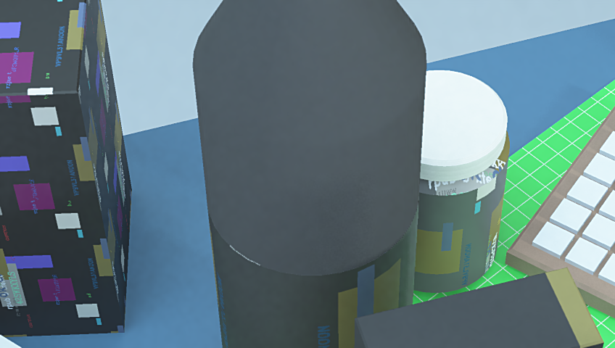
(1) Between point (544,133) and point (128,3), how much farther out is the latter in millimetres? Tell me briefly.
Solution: Taking point (544,133) as the reference, point (128,3) is farther away by 1192 millimetres.
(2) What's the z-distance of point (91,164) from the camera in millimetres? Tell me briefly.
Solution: The estimated depth of point (91,164) from the camera is 672 millimetres.
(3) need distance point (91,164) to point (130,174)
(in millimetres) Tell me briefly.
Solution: The distance from point (91,164) to point (130,174) is 170 millimetres.
